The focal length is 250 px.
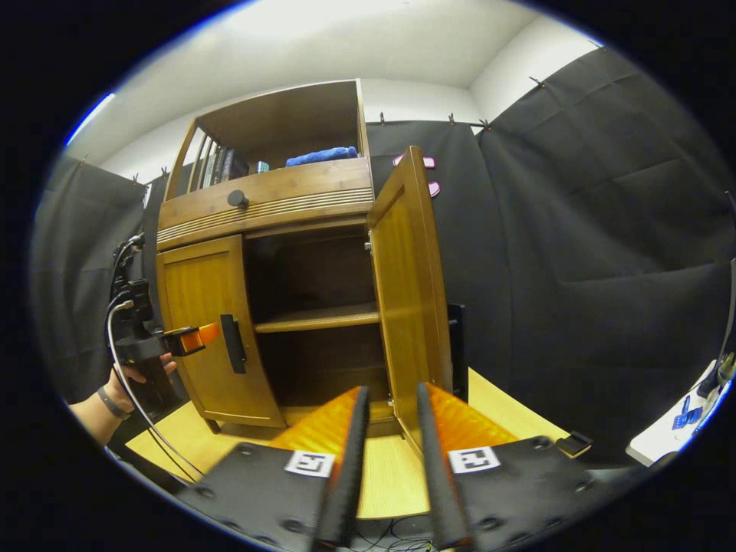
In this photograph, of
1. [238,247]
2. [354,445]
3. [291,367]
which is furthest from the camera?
[291,367]

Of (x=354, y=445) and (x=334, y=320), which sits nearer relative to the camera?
(x=354, y=445)

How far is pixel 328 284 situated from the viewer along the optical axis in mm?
851

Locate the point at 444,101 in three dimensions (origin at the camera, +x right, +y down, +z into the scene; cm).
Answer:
(50.3, -141.6, 125.1)

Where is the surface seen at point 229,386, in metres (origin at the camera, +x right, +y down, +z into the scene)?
(-0.349, 0.304, 0.476)

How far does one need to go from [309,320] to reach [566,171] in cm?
106.7

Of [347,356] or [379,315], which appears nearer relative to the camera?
[379,315]

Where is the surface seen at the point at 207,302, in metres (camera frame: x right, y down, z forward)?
(-0.367, 0.065, 0.467)

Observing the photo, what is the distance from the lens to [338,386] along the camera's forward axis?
0.71 m

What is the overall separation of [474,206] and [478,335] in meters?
0.69

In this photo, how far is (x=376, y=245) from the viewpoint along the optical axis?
1.429ft

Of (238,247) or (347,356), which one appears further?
(347,356)

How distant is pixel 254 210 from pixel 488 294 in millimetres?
1005

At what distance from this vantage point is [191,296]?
1.518ft

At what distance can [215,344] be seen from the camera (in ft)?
1.54

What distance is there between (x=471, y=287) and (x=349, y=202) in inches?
30.89

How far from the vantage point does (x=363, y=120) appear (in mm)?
525

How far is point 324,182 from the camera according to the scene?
487 mm

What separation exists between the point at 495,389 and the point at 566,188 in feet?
2.90

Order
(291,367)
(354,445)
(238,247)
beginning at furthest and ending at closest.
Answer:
1. (291,367)
2. (238,247)
3. (354,445)

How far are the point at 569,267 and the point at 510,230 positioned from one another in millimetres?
380

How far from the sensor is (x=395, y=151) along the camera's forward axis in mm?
1066

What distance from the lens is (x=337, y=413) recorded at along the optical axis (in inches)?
4.10
